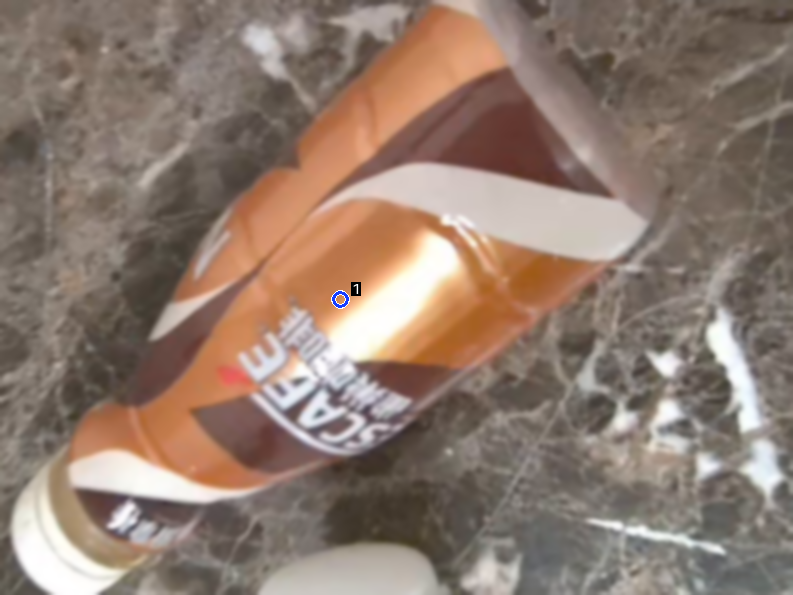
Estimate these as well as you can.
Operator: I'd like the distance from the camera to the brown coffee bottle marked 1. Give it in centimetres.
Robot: It's roughly 14 centimetres from the lens.
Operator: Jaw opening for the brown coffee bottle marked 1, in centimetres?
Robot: 5 centimetres
